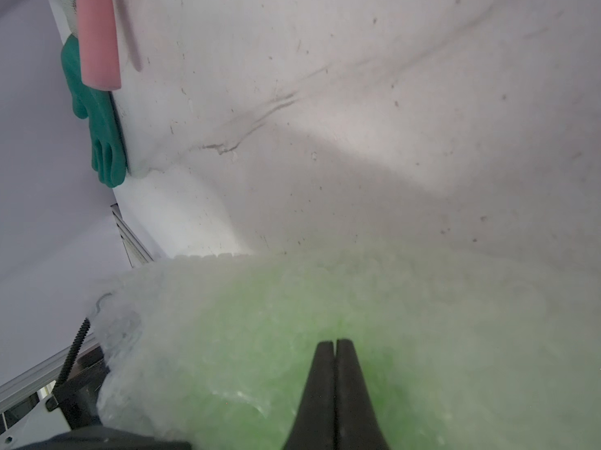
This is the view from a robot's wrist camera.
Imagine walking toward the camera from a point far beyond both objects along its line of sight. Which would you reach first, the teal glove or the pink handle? the teal glove
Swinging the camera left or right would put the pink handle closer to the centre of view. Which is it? left
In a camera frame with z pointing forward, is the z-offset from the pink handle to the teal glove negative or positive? positive
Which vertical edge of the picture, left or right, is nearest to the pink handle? left
